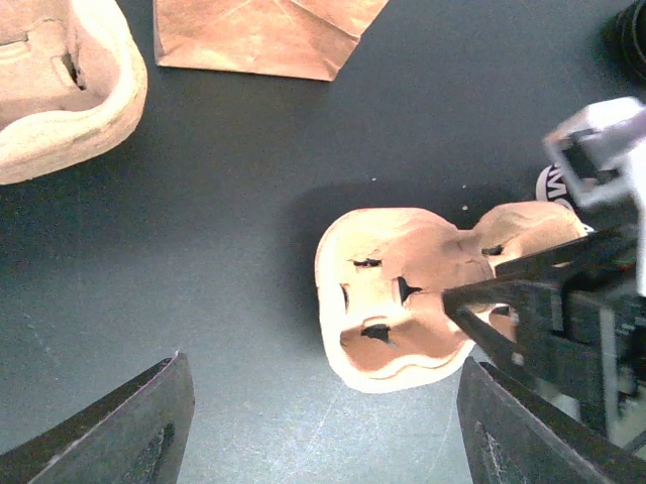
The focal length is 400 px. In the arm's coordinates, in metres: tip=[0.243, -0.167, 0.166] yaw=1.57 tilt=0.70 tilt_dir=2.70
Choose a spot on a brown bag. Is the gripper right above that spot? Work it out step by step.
Brown bag: pixel (306, 39)
Spot straight below the gripper: (240, 340)
Error right in the image ≈ 0.027 m
Error up in the image ≈ 0.182 m
Image right, in the arm's axes = (cos(yaw), sin(yaw)) = (cos(1.57), sin(1.57)) = (0.001, 1.000)
Image up, in the arm's axes = (-sin(yaw), cos(yaw)) = (-1.000, 0.001)
Move = error right * image right + error up * image up = 0.027 * (0.001, 1.000) + 0.182 * (-1.000, 0.001) = (-0.182, 0.027) m
New position = tip + move = (0.243, -0.167) + (-0.182, 0.027) = (0.061, -0.140) m
Distance to move = sqrt((-0.182)^2 + 0.027^2) = 0.184 m
Lined up (within 0.02 m)? 0.184 >= 0.02, so no
